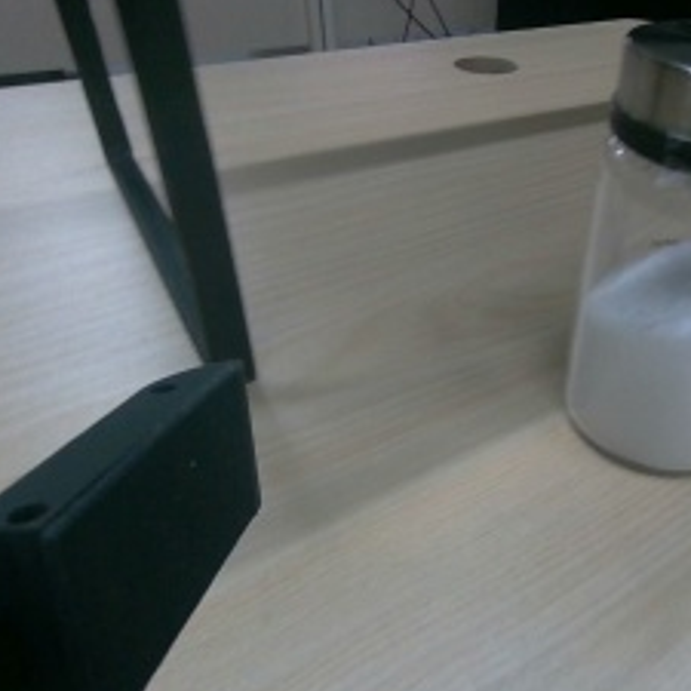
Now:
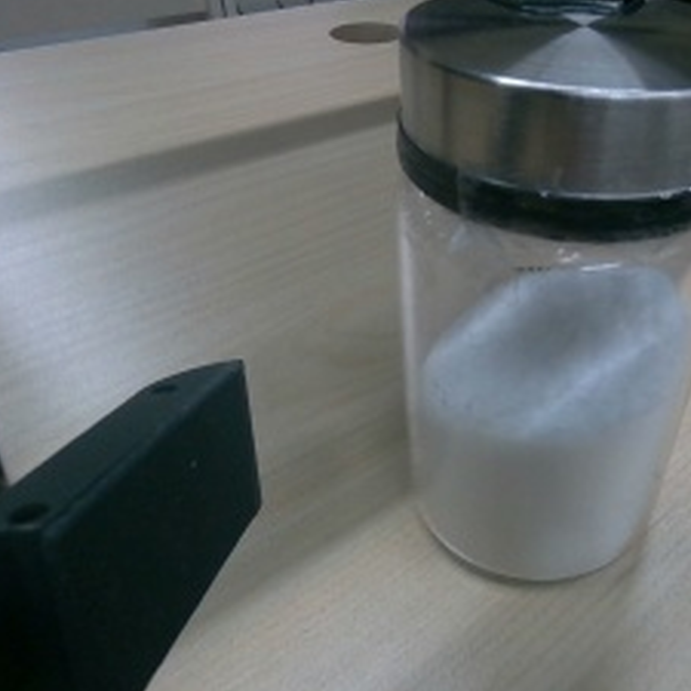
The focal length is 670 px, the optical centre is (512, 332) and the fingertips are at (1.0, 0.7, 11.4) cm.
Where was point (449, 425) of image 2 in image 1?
[620, 327]
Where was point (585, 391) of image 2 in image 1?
out of view
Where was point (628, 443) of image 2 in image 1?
out of view
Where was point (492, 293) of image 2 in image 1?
[669, 226]
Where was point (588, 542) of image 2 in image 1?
out of view
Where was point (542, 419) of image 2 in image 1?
out of view
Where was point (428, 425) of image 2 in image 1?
[599, 331]
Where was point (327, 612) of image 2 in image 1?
[503, 478]
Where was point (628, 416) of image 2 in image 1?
out of view
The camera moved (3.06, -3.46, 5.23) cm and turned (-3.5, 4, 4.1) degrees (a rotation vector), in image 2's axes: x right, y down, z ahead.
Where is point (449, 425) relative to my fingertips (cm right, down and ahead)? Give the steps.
Match in image 1: (620, 327)
Lens distortion: small
With the camera's turn undone = (620, 327) rotated by (3.5, -4, -4.1) degrees = (571, 280)
Disparity in y = 280 - 425 = -145 px
Pixels from centre = 280 - 332 = -52 px
Depth = (focal length * move down - pixels from centre * move ahead) / disparity = (670 * (-3.46) - (-52) * 5.23) / (-145) = (-2318.2 - (-271.96)) / (-145) = -2046.24 / (-145) = 14.1 cm
Right of the camera = (x - centre x) * depth / focal length = (449 - 512) * 14.1 / 670 = -1.3 cm
Down from the camera = (y - centre y) * depth / focal length = (425 - 332) * 14.1 / 670 = 2.0 cm
Offset = (right, down, depth) - fingertips = (-1.3, 2.0, 14.1) - (1.0, 0.7, 11.4) = (-2.3, 1.3, 2.7) cm
Between the fingers? no
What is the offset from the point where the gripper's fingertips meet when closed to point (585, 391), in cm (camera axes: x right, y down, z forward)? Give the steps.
Match in image 1: out of view, so can't triangulate
Depth ~ 13.3 cm
Right of the camera = (x - centre x) * depth / focal length = (585 - 512) * 13.3 / 670 = 1.4 cm
Down from the camera = (y - centre y) * depth / focal length = (391 - 332) * 13.3 / 670 = 1.2 cm
Offset = (right, down, depth) - fingertips = (1.4, 1.2, 13.3) - (1.0, 0.7, 11.4) = (0.4, 0.5, 1.9) cm
Between the fingers? no
